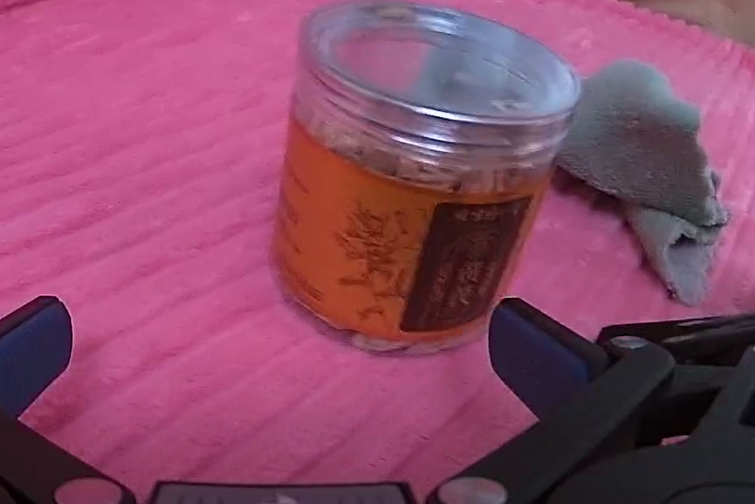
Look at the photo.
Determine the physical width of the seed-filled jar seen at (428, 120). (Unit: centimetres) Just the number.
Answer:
7.8
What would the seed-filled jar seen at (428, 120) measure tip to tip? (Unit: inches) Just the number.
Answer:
4.5
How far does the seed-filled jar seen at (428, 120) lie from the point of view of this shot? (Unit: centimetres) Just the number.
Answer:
17.0
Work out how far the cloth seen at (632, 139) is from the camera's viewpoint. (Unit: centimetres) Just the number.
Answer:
25.1
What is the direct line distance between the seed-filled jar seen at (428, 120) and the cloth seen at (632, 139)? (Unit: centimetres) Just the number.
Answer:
13.4
